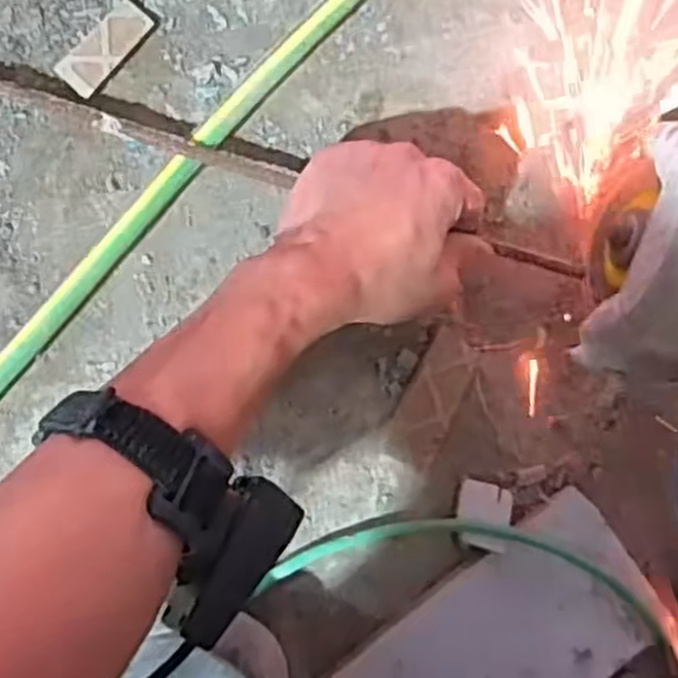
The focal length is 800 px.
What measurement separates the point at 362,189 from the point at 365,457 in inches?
6.55

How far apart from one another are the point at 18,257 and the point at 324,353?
186mm

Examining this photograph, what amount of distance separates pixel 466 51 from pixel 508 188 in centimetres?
8.6

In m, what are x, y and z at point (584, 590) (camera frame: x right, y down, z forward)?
(0.137, 0.139, 0.514)

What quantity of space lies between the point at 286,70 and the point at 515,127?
143 millimetres

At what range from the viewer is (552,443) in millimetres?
512

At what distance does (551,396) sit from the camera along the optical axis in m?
0.51

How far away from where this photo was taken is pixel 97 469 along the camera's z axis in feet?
0.94

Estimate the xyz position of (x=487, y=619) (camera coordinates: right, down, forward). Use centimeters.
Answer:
(7.8, 15.3, 49.5)

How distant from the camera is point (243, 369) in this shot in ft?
1.09

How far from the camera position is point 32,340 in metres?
0.43

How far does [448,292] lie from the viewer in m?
0.43

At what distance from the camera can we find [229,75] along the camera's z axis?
44.3 centimetres

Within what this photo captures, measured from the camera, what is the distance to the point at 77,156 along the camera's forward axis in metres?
0.43

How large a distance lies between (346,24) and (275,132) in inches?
3.05

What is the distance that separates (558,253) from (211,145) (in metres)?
0.22

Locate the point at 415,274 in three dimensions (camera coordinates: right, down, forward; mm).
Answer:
(34, -35, 395)

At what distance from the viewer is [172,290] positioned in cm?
45.5
